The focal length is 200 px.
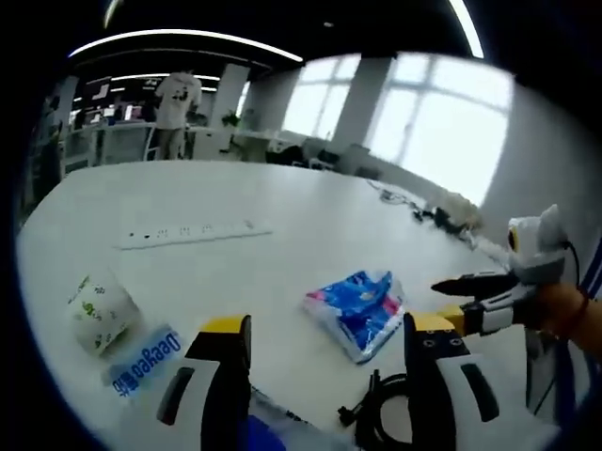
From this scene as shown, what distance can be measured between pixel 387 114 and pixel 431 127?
0.658 m

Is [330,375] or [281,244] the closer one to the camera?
[330,375]

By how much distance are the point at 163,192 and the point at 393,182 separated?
2.362 metres

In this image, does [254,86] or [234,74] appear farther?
[254,86]

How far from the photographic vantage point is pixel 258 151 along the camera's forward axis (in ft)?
9.927

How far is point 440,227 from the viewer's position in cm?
84.1

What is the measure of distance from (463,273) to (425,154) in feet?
6.473

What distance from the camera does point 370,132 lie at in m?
2.443

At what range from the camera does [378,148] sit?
2394 millimetres

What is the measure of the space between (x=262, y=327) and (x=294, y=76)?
502.7 cm

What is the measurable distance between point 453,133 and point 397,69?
1.282 metres

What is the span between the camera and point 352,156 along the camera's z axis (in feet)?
6.494

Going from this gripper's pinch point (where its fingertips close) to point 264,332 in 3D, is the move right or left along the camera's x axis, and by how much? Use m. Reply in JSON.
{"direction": "left", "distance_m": 0.055}

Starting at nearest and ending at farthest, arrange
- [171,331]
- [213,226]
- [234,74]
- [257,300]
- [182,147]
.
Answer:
[171,331]
[257,300]
[213,226]
[182,147]
[234,74]

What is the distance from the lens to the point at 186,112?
5.403 feet

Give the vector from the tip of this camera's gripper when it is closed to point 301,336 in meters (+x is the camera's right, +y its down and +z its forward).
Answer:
(-0.018, 0.063, 0.069)

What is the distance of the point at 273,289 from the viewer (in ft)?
0.798

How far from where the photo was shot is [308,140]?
9.096 ft

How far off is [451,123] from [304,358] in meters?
2.484

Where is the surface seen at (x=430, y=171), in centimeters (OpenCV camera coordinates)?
(123.9, -67.6, 194.1)

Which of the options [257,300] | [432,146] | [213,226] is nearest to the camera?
[257,300]

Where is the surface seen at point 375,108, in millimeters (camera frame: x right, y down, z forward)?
(765, -1699, 2312)

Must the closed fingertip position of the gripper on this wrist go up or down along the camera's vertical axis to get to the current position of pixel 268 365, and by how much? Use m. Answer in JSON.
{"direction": "down", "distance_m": 0.075}

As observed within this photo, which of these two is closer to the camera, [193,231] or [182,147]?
[193,231]

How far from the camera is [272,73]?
4215 mm

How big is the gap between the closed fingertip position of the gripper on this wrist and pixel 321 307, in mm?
88

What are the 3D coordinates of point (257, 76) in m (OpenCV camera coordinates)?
(-1.978, -4.857, 4.641)
